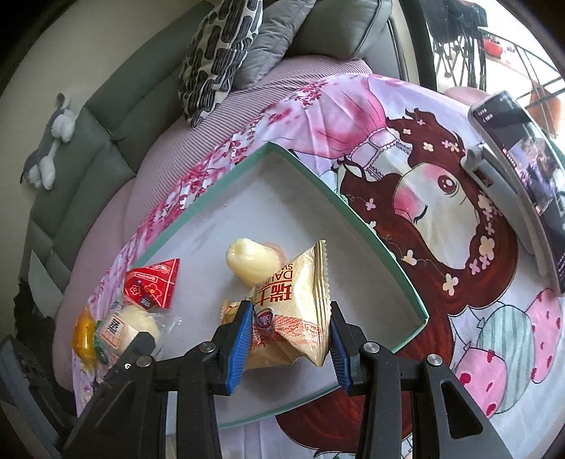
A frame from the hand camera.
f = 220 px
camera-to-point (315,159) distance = 22.1 centimetres.
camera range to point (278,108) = 31.1 centimetres.
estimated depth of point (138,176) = 59.2 centimetres.
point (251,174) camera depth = 24.4 centimetres.
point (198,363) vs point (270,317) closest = Point (198,363).
